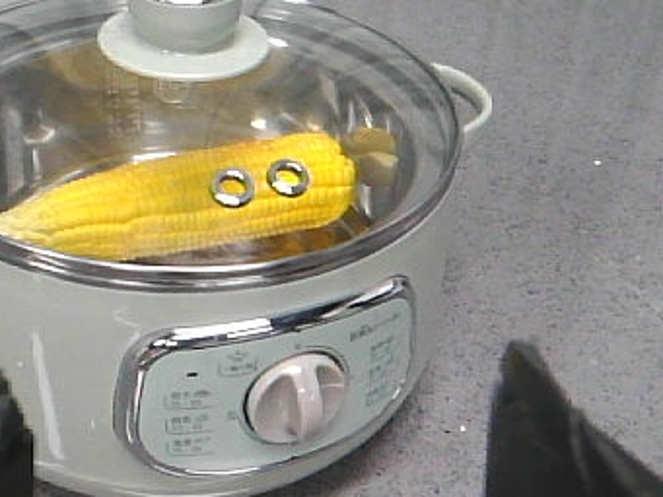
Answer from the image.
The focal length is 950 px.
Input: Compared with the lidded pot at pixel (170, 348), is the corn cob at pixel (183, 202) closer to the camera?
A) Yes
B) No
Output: B
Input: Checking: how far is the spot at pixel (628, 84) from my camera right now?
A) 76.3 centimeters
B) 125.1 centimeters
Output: A
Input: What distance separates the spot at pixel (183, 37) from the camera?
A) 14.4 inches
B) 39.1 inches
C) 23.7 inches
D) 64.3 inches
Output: A
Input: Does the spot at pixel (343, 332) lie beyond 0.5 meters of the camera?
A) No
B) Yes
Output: A
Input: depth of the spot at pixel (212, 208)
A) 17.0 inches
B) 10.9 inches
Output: A
